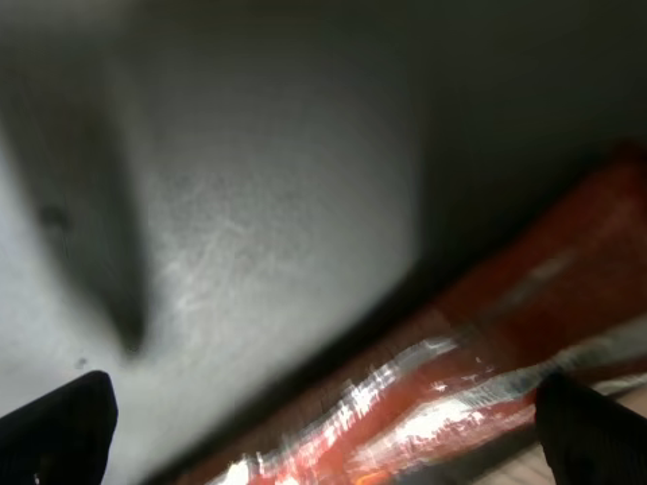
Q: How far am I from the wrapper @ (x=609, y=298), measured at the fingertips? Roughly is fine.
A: 6 cm
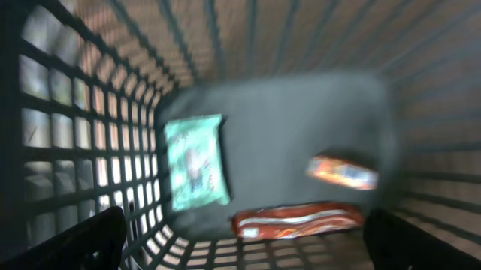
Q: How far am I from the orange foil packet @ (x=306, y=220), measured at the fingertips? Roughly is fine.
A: 27 cm
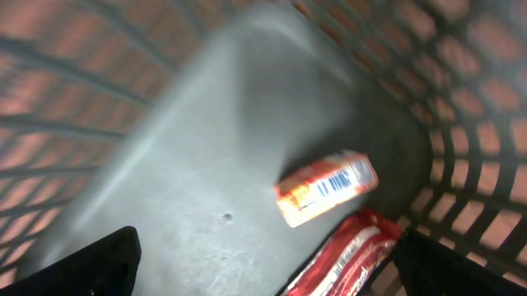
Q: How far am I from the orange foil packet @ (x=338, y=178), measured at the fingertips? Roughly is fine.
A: 12 cm
